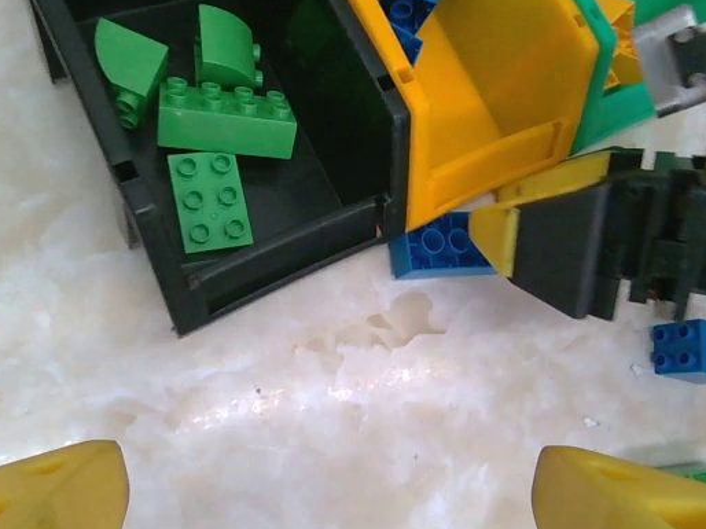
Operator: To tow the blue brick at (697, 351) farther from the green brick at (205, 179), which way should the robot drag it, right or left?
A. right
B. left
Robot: A
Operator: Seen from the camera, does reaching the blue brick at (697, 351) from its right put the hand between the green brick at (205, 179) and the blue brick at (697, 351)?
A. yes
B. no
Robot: B
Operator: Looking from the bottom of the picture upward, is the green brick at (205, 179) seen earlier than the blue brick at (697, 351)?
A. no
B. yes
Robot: A
